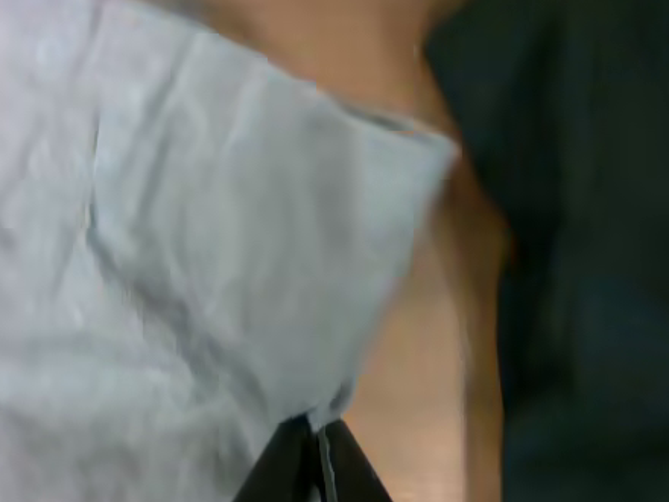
The distance from the camera to the spot at (423, 8) is 27.7 centimeters.
Measured from the camera, the spot at (494, 99) is 24.1 centimeters away.
The camera is separated from the spot at (391, 292) by 25.9 centimeters.
The straight-line distance between the spot at (423, 8) and the spot at (494, 99) is 7.7 centimeters.
